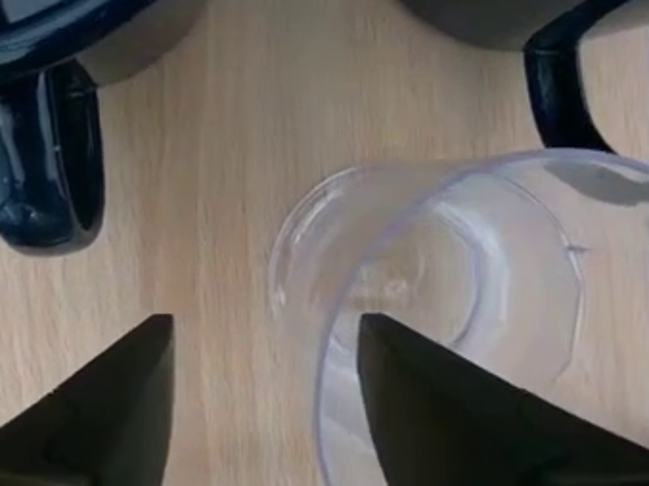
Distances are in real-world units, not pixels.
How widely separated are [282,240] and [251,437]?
2.32 inches

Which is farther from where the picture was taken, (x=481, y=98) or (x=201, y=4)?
(x=481, y=98)

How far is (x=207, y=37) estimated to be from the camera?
164 millimetres

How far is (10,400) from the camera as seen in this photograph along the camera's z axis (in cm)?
16.7

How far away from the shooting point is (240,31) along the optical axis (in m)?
0.165

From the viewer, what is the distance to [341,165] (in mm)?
176

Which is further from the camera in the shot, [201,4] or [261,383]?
[261,383]

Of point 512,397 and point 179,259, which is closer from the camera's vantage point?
point 512,397

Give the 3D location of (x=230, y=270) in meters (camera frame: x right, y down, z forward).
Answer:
(-0.027, 0.008, 0.174)

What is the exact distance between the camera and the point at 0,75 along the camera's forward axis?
0.074 meters

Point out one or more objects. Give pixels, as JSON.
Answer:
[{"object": "small clear glass", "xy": [510, 268]}]

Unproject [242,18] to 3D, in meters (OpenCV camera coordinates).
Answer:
(-0.022, -0.061, 0.164)

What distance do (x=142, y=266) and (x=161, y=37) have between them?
6.2cm

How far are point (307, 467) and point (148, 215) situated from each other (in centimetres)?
8.8

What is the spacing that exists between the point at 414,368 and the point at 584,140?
8.4 centimetres

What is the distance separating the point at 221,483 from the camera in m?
0.183

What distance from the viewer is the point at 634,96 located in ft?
0.616

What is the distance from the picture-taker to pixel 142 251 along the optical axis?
0.553ft
